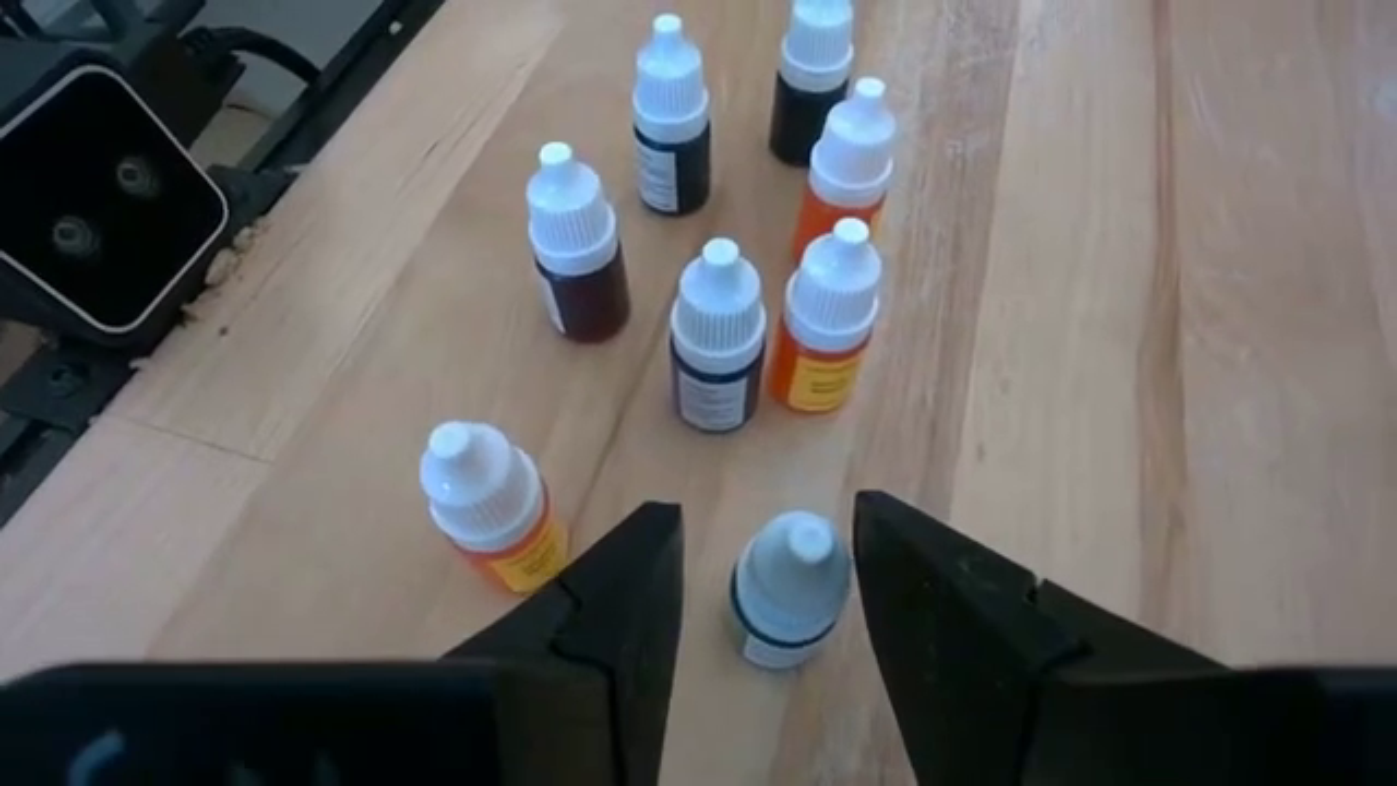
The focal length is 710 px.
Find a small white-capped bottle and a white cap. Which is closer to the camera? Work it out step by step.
Small white-capped bottle: pixel (721, 313), depth ≈ 12.3 cm
White cap: pixel (666, 101), depth ≈ 15.8 cm
Depths: 12.3 < 15.8
Answer: small white-capped bottle
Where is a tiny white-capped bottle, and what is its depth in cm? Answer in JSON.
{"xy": [793, 570], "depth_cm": 9.7}
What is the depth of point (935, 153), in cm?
19.8
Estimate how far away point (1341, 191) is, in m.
0.191
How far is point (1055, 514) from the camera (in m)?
0.146
